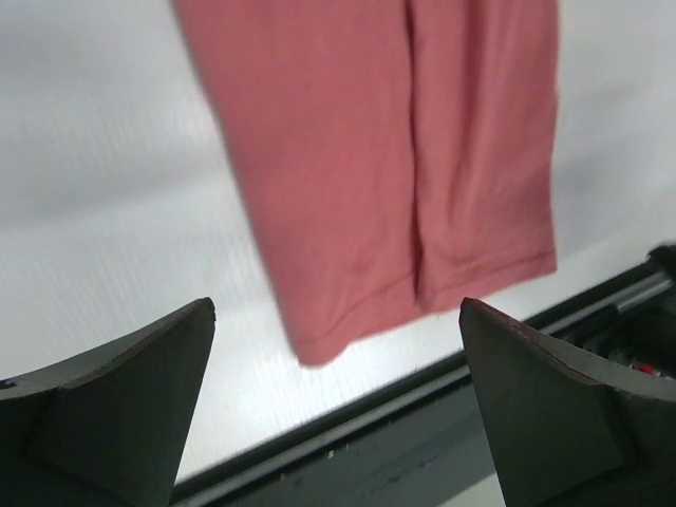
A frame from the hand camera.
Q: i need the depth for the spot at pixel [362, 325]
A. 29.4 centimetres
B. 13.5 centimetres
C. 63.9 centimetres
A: A. 29.4 centimetres
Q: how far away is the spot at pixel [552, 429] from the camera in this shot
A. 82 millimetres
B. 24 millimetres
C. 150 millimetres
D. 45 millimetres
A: A. 82 millimetres
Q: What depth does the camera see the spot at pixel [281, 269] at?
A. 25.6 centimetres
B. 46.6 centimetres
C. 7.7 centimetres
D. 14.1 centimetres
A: A. 25.6 centimetres
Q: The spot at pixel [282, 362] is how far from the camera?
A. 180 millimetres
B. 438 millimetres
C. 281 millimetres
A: C. 281 millimetres
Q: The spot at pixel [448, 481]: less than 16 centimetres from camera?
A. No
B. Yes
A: A. No
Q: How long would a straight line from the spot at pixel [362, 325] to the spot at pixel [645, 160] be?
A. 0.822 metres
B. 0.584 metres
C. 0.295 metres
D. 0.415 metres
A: C. 0.295 metres
